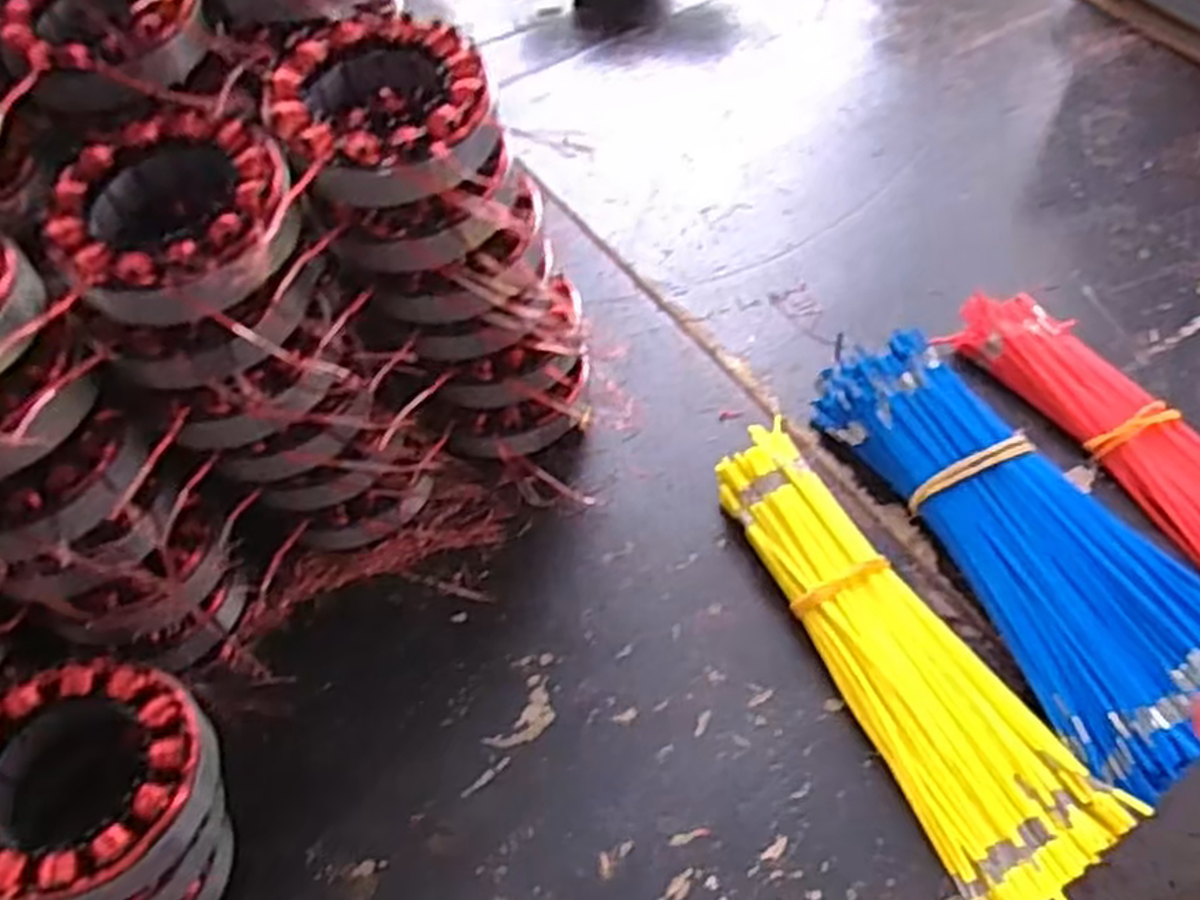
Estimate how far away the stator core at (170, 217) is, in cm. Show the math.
Edge pixels: (41, 223), (300, 223)
True size ≈ 9.7 cm
Apparent size = 300 − 41 = 259 px
Focal length ≈ 970 px
Distance from the camera = focal length × true size ÷ apparent size = 970 × 9.7 ÷ 259 = 36.3 cm
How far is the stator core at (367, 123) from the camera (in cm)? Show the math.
Edge pixels: (263, 115), (497, 115)
True size ≈ 9.3 cm
Apparent size = 497 − 263 = 234 px
Distance from the camera = focal length × true size ÷ apparent size = 970 × 9.3 ÷ 234 = 38.6 cm
